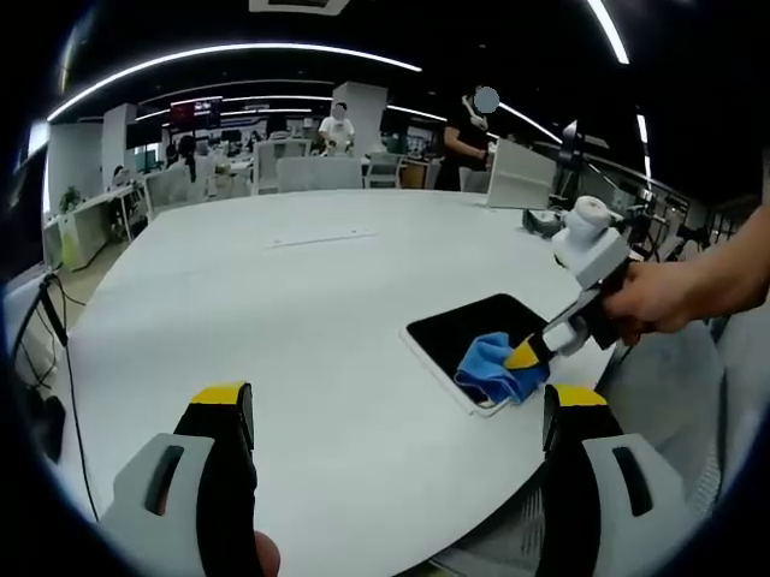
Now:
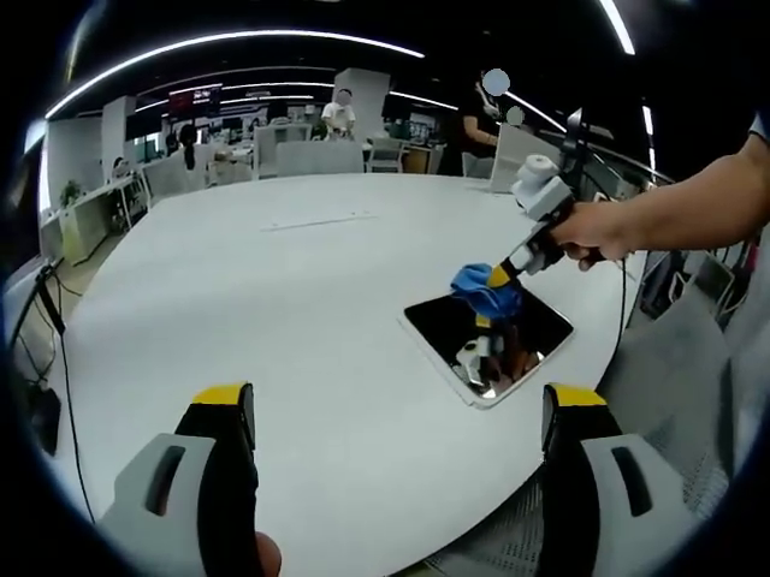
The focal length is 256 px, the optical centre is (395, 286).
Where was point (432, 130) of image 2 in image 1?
[429, 143]
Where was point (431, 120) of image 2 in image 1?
[428, 134]
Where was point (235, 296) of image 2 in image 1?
[242, 311]
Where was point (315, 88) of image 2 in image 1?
[313, 101]
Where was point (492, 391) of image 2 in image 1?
[492, 400]
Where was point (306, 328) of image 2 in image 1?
[313, 344]
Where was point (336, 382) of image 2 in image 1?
[344, 395]
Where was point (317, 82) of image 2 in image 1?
[315, 95]
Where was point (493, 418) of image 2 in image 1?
[494, 427]
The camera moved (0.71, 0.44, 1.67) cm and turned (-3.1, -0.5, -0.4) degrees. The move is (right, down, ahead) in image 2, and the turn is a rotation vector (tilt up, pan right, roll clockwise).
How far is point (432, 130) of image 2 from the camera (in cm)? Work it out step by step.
In image 1: (429, 143)
Lens distortion: too large to triangulate
Depth by eye: about 422.5 cm
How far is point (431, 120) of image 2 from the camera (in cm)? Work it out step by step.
In image 1: (428, 134)
Lens distortion: too large to triangulate
Depth by eye: about 413.2 cm
